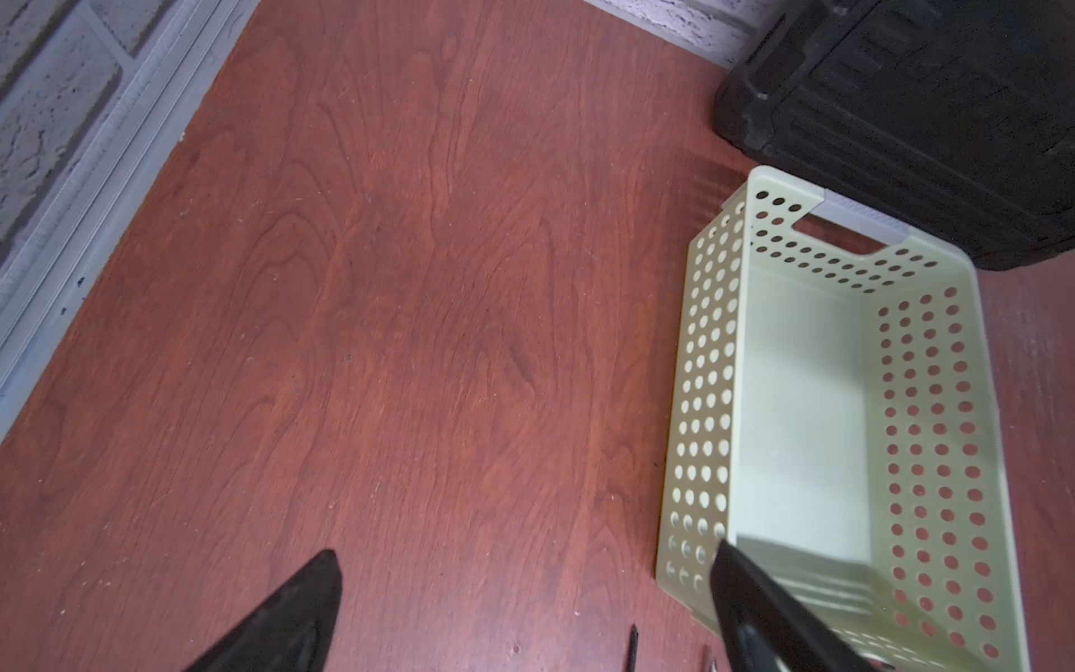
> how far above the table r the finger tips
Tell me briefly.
The fingertips are 17.2 cm off the table.
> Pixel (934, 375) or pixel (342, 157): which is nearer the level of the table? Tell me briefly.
The one that's lower is pixel (342, 157).
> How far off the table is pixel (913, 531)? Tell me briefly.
Relative to the table, the height of pixel (913, 531) is 3.5 cm.
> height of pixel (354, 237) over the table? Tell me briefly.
Measured up from the table, pixel (354, 237) is at 0.0 cm.
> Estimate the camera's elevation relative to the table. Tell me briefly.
The camera is 27.4 cm above the table.
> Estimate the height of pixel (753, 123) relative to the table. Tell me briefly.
Relative to the table, the height of pixel (753, 123) is 3.6 cm.
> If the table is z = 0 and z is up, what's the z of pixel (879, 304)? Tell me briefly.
Measured up from the table, pixel (879, 304) is at 2.0 cm.
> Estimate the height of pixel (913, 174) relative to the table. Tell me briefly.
Pixel (913, 174) is 4.6 cm above the table.
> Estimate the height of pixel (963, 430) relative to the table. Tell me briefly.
Relative to the table, the height of pixel (963, 430) is 6.8 cm.
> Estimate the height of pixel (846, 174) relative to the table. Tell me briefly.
Pixel (846, 174) is 3.0 cm above the table.
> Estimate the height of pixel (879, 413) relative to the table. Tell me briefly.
Relative to the table, the height of pixel (879, 413) is 1.5 cm.
